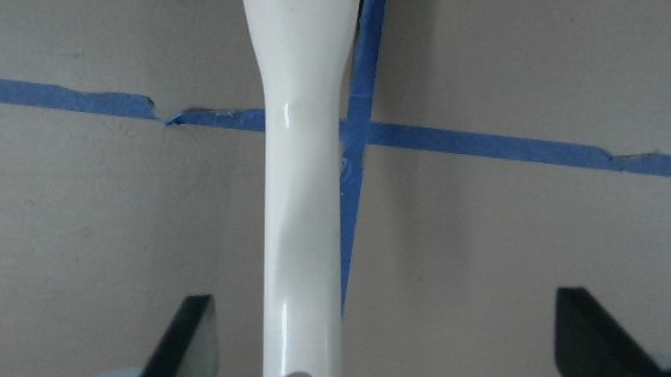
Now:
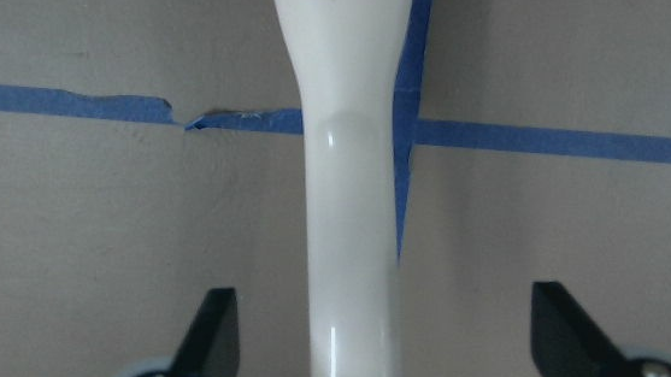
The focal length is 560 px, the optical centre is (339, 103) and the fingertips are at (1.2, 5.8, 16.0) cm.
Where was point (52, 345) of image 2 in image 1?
[32, 322]
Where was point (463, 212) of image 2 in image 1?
[408, 207]
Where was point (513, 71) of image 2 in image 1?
[452, 82]
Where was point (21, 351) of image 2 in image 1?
[3, 327]
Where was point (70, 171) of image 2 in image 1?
[60, 159]
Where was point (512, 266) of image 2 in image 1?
[452, 258]
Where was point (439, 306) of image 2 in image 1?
[387, 296]
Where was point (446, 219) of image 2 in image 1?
[394, 214]
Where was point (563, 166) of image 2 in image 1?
[496, 168]
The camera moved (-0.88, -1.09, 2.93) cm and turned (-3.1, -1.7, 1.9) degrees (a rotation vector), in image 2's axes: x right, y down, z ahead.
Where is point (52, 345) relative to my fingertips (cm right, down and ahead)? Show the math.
Match in image 1: (32, 322)
Lens distortion: small
Corrected for the turn = (32, 322) rotated by (3.1, 1.7, -1.9) degrees = (66, 294)
Shift in y = 294 - 345 = -51 px
Pixels from centre = 294 - 103 = 191 px
Depth = (focal length * move down - pixels from centre * move ahead) / shift = (560 * (-1.09) - 191 * 2.93) / (-51) = (-610.4 - 559.63) / (-51) = -1170.03 / (-51) = 22.9 cm
Right of the camera = (x - centre x) * depth / focal length = (52 - 339) * 22.9 / 560 = -11.7 cm
Down from the camera = (y - centre y) * depth / focal length = (345 - 103) * 22.9 / 560 = 9.9 cm
From the fingertips = (right, down, depth) - fingertips = (-11.7, 9.9, 22.9) - (1.2, 5.8, 16.0) = (-12.9, 4.1, 6.9) cm
Would closing now pinch that exact spot? no
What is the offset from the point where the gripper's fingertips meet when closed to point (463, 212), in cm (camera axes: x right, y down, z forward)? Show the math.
Match in image 1: (408, 207)
Lens distortion: small
Corrected for the turn = (408, 207) rotated by (3.1, 1.7, -1.9) degrees = (427, 174)
Shift in y = 174 - 212 = -38 px
Pixels from centre = 174 - 103 = 71 px
Depth = (focal length * move down - pixels from centre * move ahead) / shift = (560 * (-1.09) - 71 * 2.93) / (-38) = (-610.4 - 208.03) / (-38) = -818.43 / (-38) = 21.5 cm
Right of the camera = (x - centre x) * depth / focal length = (463 - 339) * 21.5 / 560 = 4.8 cm
Down from the camera = (y - centre y) * depth / focal length = (212 - 103) * 21.5 / 560 = 4.2 cm
From the fingertips = (right, down, depth) - fingertips = (4.8, 4.2, 21.5) - (1.2, 5.8, 16.0) = (3.6, -1.6, 5.5) cm
Would closing now pinch that exact spot? no
